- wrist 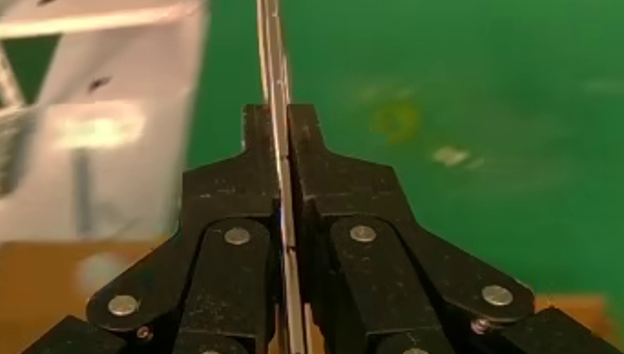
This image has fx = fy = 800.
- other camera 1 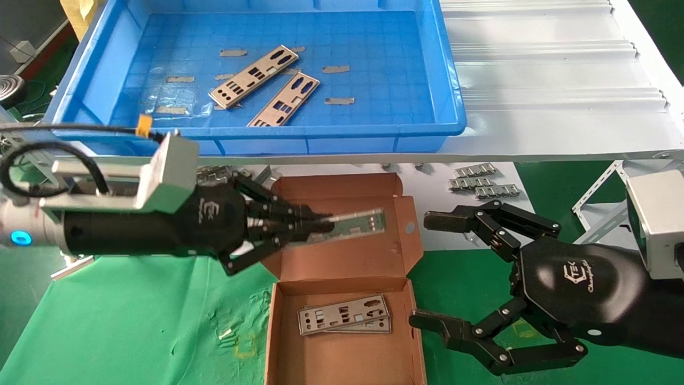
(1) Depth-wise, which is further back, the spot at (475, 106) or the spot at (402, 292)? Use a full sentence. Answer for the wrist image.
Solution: Of the spot at (475, 106) and the spot at (402, 292), the one farther from the camera is the spot at (475, 106).
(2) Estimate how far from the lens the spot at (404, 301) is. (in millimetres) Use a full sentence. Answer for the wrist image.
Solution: The spot at (404, 301) sits 106 mm from the camera.
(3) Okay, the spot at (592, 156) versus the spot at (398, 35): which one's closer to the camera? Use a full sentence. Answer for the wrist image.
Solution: When the spot at (592, 156) and the spot at (398, 35) are compared by distance to the camera, the closer is the spot at (592, 156).
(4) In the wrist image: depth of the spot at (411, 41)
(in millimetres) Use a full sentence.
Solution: From where the picture was taken, the spot at (411, 41) is about 667 mm away.
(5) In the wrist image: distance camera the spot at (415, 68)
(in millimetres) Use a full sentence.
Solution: From where the picture was taken, the spot at (415, 68) is about 642 mm away.
